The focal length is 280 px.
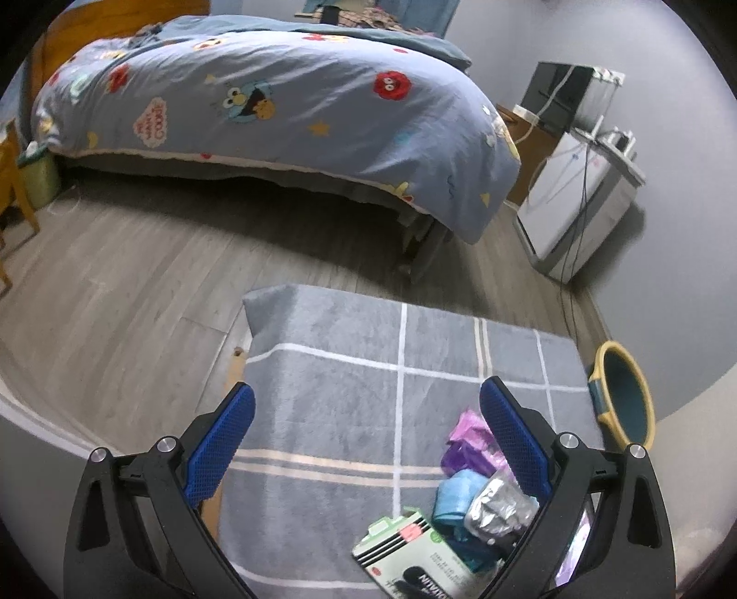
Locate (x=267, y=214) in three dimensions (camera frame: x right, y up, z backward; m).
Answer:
(-0.305, 0.268, -0.781)

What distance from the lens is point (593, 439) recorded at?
1.032 ft

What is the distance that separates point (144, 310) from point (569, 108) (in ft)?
6.17

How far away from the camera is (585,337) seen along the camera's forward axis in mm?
876

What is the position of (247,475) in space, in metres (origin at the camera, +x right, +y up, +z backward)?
(-0.114, -0.159, -0.211)

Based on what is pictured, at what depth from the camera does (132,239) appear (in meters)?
0.58

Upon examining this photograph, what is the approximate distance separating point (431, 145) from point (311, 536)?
0.66 meters

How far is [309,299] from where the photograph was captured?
0.35m

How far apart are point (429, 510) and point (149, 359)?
1.802 ft

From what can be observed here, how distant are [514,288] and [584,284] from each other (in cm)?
47.0

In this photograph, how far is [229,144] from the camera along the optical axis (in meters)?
0.56

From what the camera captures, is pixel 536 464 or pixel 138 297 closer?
pixel 536 464

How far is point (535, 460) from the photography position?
0.204 feet

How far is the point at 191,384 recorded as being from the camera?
43.7cm

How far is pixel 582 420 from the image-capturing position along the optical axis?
0.34 m

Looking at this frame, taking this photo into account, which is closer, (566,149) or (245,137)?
(245,137)

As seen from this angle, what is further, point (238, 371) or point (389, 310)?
point (238, 371)

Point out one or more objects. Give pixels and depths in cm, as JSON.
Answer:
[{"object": "wooden-framed bed", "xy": [277, 106], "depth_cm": 50.4}, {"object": "small white appliance cabinet", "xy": [567, 208], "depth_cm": 86.6}]
